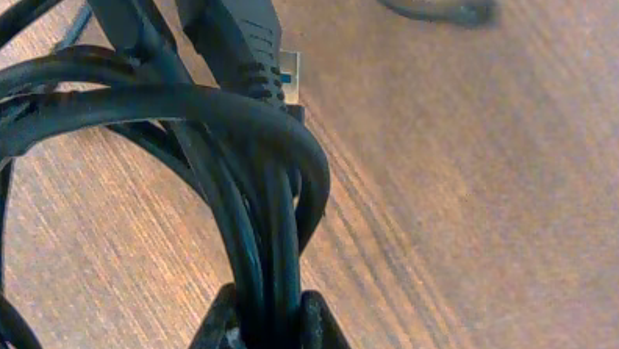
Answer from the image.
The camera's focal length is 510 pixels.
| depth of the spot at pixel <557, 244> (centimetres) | 31 |
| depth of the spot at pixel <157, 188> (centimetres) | 26 |
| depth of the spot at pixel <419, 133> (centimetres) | 29 |
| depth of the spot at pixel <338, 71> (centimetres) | 28 |
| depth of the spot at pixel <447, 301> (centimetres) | 29 |
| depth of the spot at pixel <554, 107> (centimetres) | 31 |
